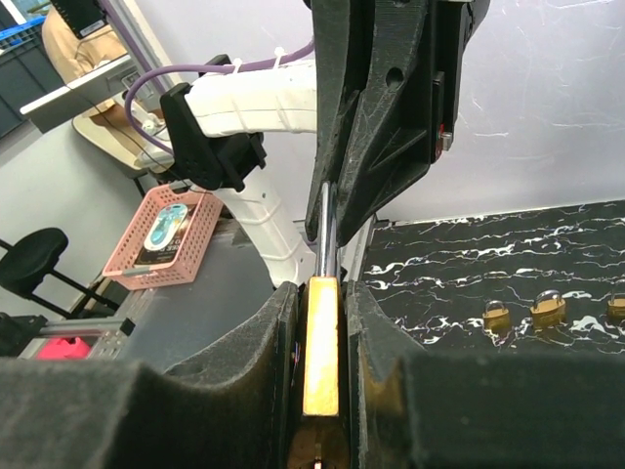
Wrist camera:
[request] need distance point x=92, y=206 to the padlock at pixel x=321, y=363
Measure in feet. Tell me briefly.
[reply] They're about 9.2 ft apart.
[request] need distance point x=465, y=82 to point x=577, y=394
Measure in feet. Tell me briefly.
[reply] They're about 2.4 ft apart.
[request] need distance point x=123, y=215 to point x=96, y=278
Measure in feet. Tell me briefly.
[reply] They're about 1.5 ft apart.
